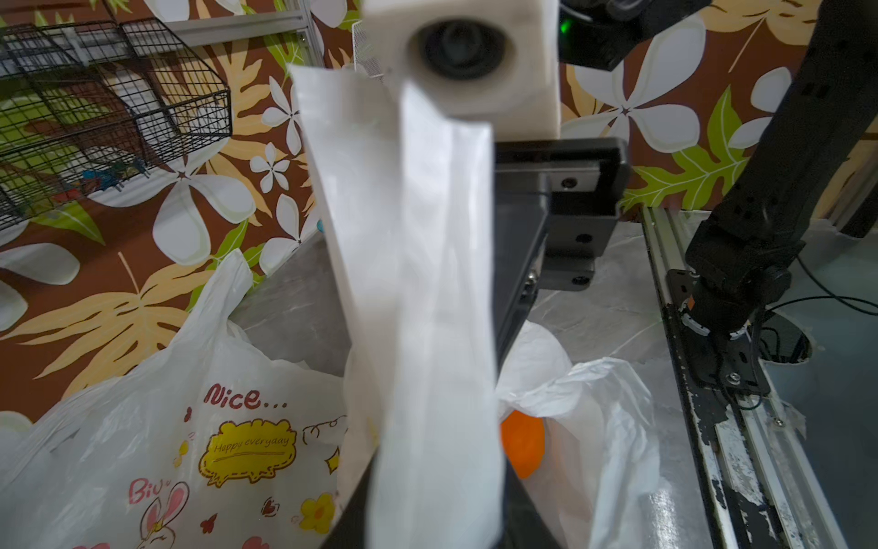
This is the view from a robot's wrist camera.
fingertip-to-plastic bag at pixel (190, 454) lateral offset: 27.9 centimeters to the left
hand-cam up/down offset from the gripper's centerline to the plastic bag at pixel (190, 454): 24.2 centimeters down
